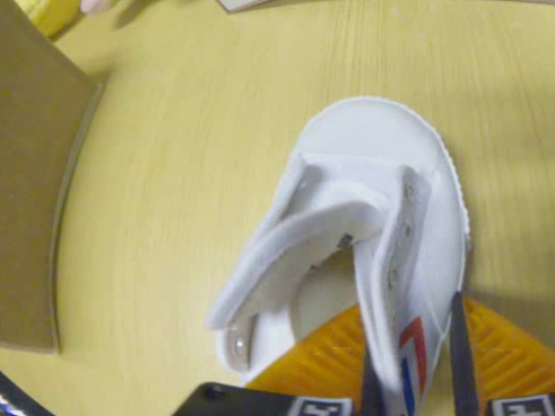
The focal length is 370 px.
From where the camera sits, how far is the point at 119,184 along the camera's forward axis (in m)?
0.28

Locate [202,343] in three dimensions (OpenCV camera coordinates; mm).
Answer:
(-53, 94, 215)

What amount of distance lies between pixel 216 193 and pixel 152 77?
0.504ft

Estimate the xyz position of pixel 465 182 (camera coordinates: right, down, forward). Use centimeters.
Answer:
(10.0, -1.5, 18.0)

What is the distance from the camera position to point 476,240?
0.17 m

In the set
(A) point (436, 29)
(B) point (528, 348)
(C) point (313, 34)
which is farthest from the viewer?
(C) point (313, 34)

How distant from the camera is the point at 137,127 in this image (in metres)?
0.29

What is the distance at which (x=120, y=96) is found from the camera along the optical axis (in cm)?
31.0

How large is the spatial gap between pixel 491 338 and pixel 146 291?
21.2 centimetres

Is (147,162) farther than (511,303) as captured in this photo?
Yes

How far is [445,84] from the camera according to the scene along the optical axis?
20.1 cm

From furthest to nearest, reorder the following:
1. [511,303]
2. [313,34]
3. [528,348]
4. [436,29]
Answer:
[313,34], [436,29], [511,303], [528,348]

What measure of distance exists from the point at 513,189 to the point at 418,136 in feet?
0.21

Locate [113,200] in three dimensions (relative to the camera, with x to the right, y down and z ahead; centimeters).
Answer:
(-13.4, -0.2, 27.7)

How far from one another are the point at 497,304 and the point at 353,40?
0.22 meters

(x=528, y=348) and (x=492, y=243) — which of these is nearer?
(x=528, y=348)

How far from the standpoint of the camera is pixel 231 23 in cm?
29.1

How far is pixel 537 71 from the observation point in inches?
7.05

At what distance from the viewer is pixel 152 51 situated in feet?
1.03

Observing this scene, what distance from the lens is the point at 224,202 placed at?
9.21 inches

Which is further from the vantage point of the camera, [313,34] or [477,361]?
[313,34]

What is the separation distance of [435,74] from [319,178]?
115 mm

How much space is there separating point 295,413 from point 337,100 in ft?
0.67
